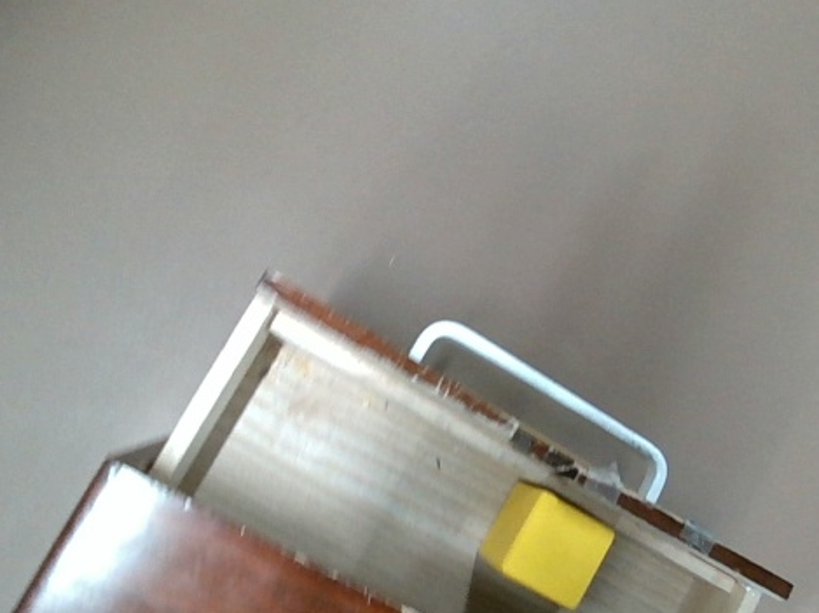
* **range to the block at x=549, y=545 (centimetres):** 36.1
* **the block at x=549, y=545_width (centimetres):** 6.2
